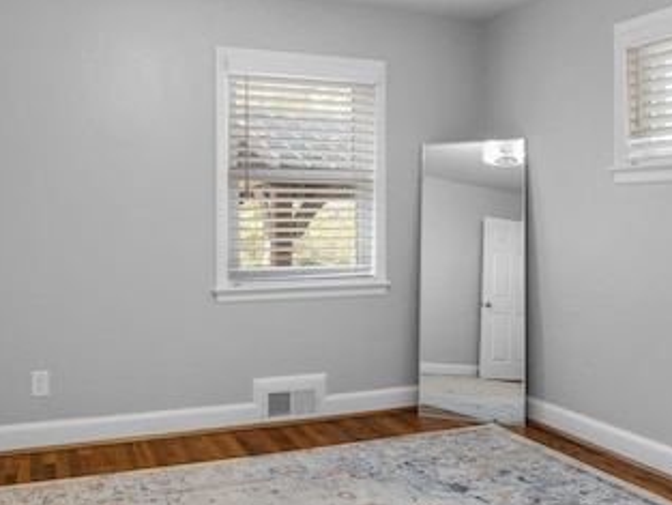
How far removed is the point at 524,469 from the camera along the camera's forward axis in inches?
132

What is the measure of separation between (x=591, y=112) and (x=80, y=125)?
2.78m

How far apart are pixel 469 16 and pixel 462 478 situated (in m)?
2.88

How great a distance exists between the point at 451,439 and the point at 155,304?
1782mm

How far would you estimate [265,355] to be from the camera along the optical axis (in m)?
3.95

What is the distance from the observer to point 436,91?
14.5 ft

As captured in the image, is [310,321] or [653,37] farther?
[310,321]

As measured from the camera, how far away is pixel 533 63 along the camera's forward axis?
4.11 m

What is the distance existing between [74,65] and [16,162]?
604 mm

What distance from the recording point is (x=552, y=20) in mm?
3944

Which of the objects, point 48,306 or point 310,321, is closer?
point 48,306

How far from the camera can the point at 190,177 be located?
12.1 ft

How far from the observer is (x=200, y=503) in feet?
9.31

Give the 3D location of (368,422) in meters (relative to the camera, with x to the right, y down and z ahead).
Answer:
(0.17, 1.00, 4.07)

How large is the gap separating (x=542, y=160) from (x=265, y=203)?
168 centimetres

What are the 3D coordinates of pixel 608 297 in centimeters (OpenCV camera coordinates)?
(141, 22, 366)

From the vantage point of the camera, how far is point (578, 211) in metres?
3.84

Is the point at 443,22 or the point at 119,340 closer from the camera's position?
the point at 119,340

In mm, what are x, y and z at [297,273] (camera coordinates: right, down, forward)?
(-252, 122, 4071)

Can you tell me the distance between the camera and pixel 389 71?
423cm

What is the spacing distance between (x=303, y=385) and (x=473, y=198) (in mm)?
1562
